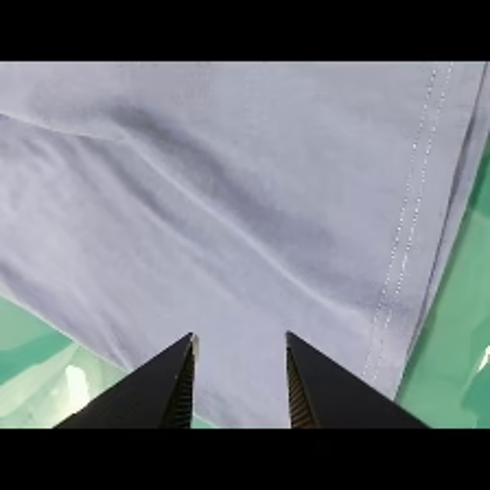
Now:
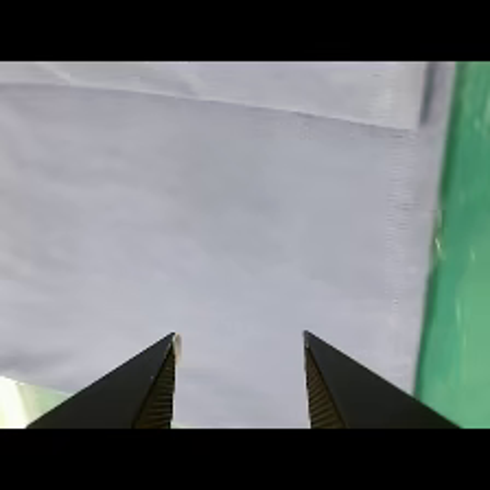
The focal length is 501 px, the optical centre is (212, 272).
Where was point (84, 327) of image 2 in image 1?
hidden
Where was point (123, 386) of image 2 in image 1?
on the gripper
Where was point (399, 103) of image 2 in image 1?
out of view
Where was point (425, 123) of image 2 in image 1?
out of view
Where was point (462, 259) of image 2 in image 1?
out of view
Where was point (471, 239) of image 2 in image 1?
out of view
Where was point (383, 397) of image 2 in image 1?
on the gripper
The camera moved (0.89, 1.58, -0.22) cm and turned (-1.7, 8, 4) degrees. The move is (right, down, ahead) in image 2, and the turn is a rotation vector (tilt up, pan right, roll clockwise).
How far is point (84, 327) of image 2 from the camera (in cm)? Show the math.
Same point in image 1: hidden, so can't triangulate
Depth ≈ 35.0 cm
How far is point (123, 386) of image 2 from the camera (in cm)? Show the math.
Same point in image 1: it moves with the camera, so can't triangulate
Depth ≈ 12.3 cm
